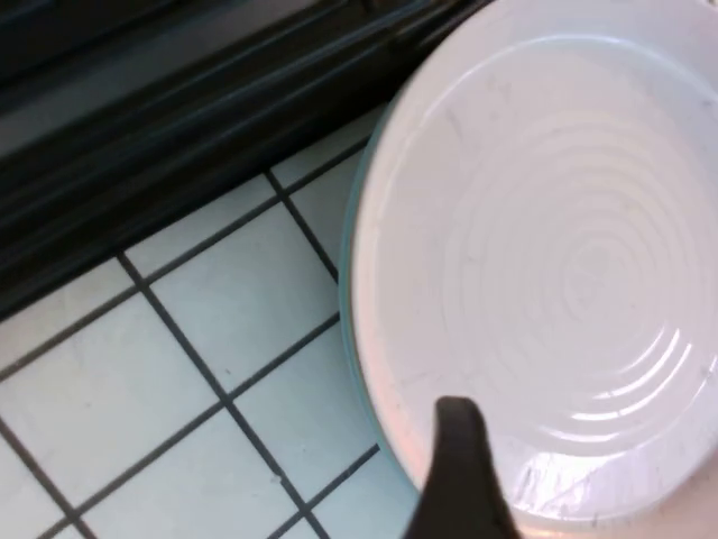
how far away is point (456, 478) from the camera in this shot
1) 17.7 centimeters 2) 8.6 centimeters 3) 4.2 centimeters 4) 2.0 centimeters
2
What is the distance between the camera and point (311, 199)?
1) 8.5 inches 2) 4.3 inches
1
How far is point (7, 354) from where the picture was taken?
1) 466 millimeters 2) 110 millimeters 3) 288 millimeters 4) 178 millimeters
4
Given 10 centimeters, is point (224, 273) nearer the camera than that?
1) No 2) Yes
1
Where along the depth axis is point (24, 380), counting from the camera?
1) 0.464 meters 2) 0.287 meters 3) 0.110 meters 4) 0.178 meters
4
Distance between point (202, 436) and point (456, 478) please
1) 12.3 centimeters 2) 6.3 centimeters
1
